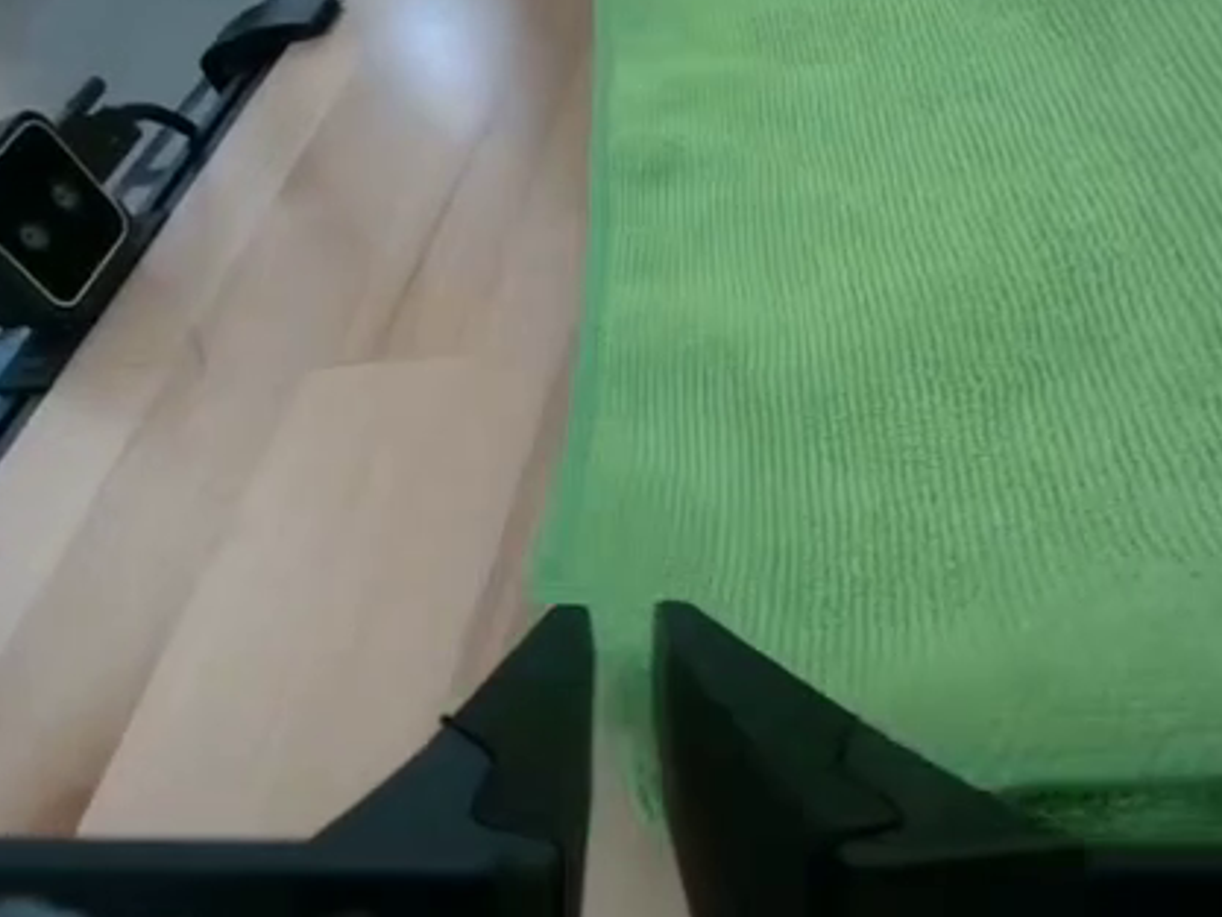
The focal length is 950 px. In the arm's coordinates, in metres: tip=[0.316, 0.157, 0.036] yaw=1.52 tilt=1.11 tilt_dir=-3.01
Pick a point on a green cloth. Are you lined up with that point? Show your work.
Green cloth: at (1012, 432)
Going straight down, the gripper lands at: (701, 796)
Error right in the image ≈ 0.060 m
Error up in the image ≈ 0.054 m
Image right, in the arm's axes = (cos(yaw), sin(yaw)) = (cos(1.52), sin(1.52)) = (0.051, 0.999)
Image up, in the arm's axes = (-sin(yaw), cos(yaw)) = (-0.999, 0.051)
Move = error right × image right + error up × image up = 0.060 × (0.051, 0.999) + 0.054 × (-0.999, 0.051) = (-0.051, 0.063) m
New position = tip + move = (0.316, 0.157) + (-0.051, 0.063) = (0.265, 0.220) m
Distance to move = √((-0.051)² + 0.063²) = 0.081 m
Lined up (within 0.02 m)? 0.081 ≥ 0.02, so no
